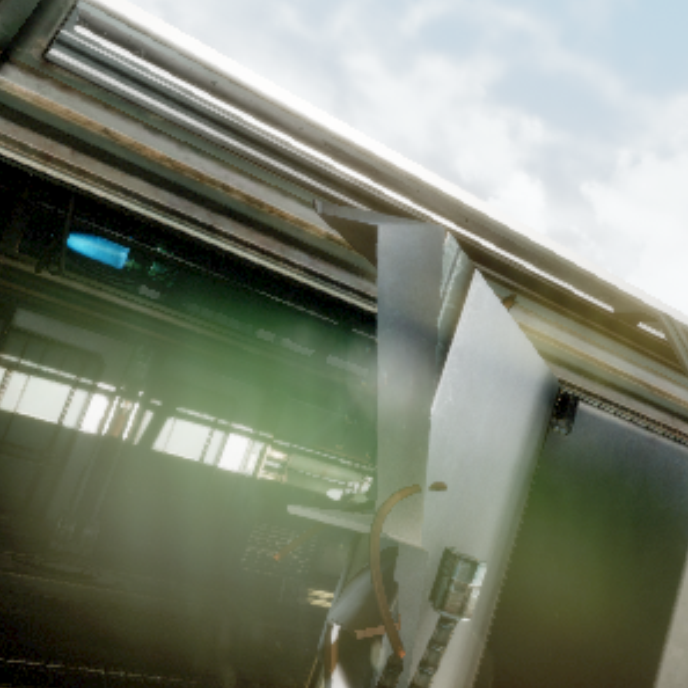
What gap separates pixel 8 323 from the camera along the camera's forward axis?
9867 millimetres

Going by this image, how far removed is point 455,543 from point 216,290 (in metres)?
8.05

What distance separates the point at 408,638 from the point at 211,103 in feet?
9.20

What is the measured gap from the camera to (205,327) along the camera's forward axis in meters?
9.42

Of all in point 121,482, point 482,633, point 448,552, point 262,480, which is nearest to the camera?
point 448,552

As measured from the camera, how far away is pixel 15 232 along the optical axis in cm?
848

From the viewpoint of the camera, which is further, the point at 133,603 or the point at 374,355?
the point at 374,355

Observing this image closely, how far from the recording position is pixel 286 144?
3.97 metres

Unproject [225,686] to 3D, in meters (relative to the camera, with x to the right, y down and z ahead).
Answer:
(-1.13, 3.48, 7.75)

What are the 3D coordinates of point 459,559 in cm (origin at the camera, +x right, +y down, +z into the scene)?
(30, 54, 181)

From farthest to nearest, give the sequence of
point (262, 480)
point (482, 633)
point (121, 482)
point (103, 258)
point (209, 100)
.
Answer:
point (262, 480) → point (121, 482) → point (103, 258) → point (209, 100) → point (482, 633)

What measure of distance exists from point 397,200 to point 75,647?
6.05 meters

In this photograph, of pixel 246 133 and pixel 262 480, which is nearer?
pixel 246 133

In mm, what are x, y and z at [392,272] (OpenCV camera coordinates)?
(112, -148, 1563)

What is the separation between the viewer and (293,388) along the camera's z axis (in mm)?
10164

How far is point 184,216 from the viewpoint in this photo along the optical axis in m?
2.52

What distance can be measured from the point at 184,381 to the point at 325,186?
666cm

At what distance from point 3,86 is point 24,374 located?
8004 millimetres

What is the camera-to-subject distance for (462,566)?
1804 millimetres

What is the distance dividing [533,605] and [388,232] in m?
1.92

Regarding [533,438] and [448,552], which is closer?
[448,552]

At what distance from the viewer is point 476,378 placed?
1.85m

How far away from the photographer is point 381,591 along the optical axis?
150 cm
